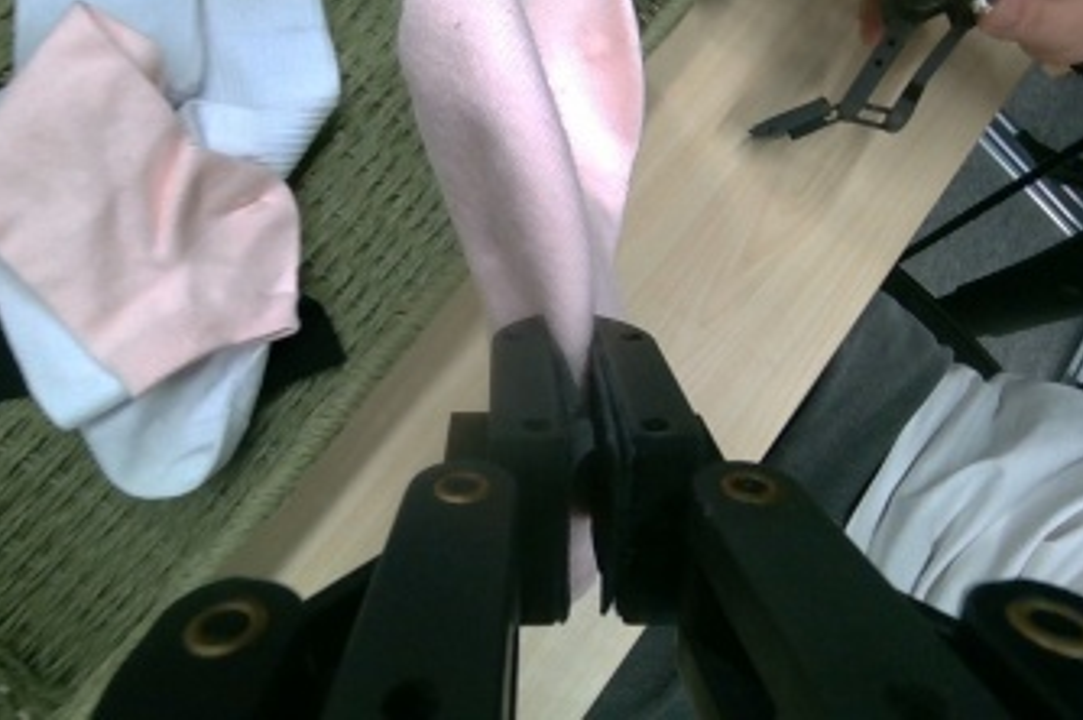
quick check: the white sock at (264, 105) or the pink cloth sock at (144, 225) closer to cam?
The pink cloth sock
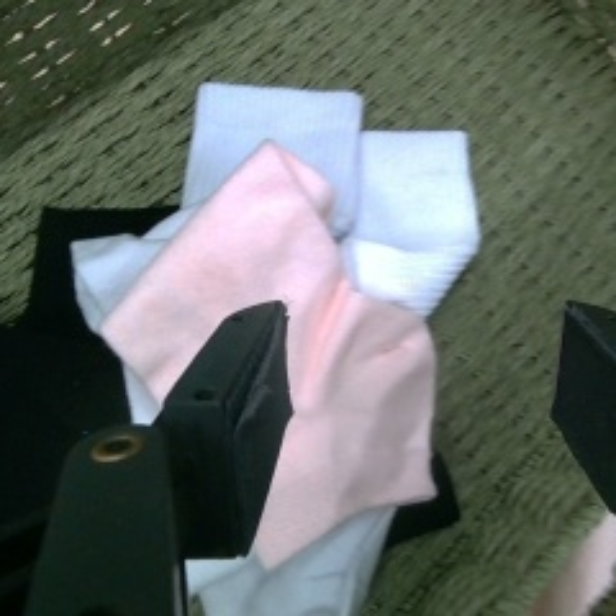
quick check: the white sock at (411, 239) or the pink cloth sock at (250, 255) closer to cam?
The pink cloth sock
